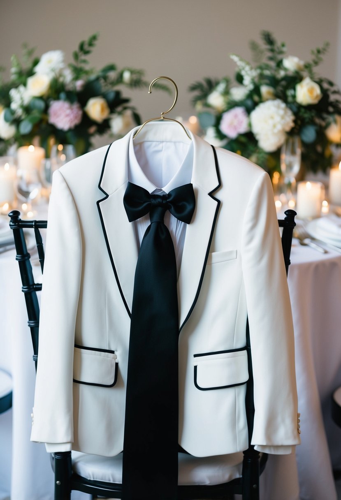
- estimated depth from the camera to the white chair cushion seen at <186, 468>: 1.5 m
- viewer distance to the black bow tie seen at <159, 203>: 1.5 m
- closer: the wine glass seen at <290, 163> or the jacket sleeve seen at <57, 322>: the jacket sleeve
